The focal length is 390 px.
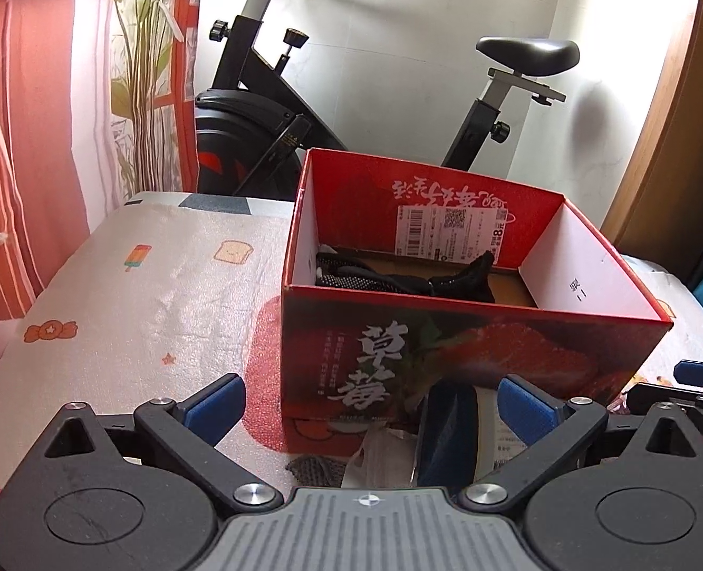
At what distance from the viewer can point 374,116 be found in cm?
111.3

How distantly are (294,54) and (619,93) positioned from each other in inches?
34.26

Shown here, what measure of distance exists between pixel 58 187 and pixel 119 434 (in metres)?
0.406

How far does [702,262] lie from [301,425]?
0.988 meters

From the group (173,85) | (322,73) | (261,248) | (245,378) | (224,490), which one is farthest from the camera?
(322,73)

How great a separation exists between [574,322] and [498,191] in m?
0.225

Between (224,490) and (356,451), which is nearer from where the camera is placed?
(224,490)

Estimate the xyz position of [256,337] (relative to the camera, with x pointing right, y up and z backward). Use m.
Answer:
(-0.087, -0.047, -0.352)

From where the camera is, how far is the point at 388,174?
0.402 meters

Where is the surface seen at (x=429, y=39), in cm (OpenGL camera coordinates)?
(21.6, 71.2, -96.6)

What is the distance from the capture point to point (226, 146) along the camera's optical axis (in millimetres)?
858

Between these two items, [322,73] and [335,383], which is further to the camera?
[322,73]

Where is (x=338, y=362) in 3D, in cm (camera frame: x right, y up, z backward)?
(-0.8, -4.9, -24.6)

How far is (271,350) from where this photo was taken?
1.121 ft

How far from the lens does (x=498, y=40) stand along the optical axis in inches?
28.46

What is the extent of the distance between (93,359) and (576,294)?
1.558 ft

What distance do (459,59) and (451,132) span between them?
9.32 inches

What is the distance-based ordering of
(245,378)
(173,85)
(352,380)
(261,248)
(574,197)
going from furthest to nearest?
1. (574,197)
2. (173,85)
3. (261,248)
4. (245,378)
5. (352,380)

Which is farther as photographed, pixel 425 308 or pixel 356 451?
pixel 356 451

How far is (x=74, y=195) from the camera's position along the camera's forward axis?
0.380 meters

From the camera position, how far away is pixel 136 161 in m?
0.527

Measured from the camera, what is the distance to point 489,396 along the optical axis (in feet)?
0.799

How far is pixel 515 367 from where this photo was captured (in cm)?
25.6
